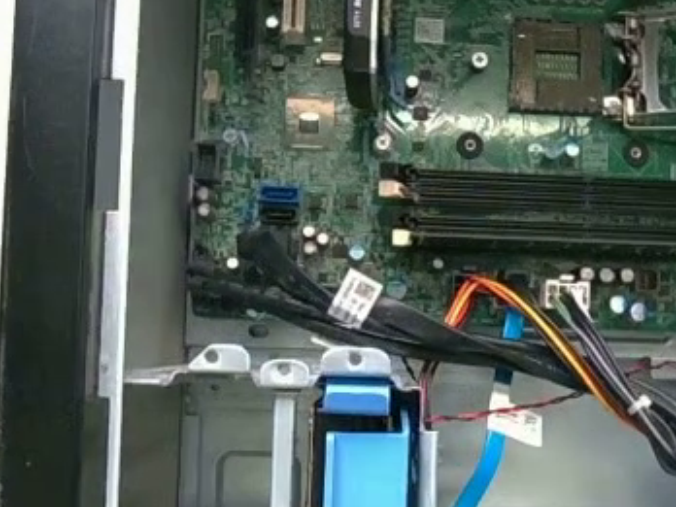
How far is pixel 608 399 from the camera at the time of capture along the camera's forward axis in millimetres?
274

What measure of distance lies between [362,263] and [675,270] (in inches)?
5.49

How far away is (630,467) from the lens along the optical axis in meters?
0.340

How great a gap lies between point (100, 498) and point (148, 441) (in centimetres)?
11.4

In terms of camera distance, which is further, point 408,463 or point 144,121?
point 144,121

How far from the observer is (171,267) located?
312 millimetres

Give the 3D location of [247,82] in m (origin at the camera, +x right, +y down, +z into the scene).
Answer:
(-0.038, -0.074, 0.349)

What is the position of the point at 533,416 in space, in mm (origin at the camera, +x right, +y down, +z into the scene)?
(75, 63, 289)

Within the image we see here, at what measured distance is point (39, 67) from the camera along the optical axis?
0.191 metres

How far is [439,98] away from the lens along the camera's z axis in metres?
0.345

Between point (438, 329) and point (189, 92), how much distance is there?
0.154m

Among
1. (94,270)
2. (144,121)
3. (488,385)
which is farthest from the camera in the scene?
(488,385)

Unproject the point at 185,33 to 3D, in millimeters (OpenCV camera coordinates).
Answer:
(-61, -89, 331)

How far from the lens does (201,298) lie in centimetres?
33.4

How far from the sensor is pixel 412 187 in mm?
331

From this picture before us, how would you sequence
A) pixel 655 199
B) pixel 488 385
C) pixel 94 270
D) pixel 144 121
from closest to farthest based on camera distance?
pixel 94 270
pixel 144 121
pixel 488 385
pixel 655 199

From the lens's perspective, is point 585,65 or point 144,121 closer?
point 144,121

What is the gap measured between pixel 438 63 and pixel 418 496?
0.691ft

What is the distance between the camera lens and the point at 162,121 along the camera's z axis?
0.958 feet

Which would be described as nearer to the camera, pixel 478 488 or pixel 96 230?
pixel 96 230

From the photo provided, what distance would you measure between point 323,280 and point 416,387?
0.134 m

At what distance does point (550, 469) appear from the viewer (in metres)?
0.342

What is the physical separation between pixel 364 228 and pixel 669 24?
16.6cm
